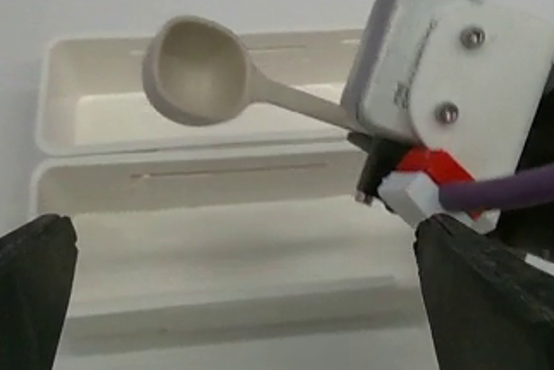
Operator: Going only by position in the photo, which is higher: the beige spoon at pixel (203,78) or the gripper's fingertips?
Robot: The beige spoon at pixel (203,78).
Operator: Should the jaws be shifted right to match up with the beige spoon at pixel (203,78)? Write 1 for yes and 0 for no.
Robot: 0
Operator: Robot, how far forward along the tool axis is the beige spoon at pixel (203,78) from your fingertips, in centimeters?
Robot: 12.7 cm.
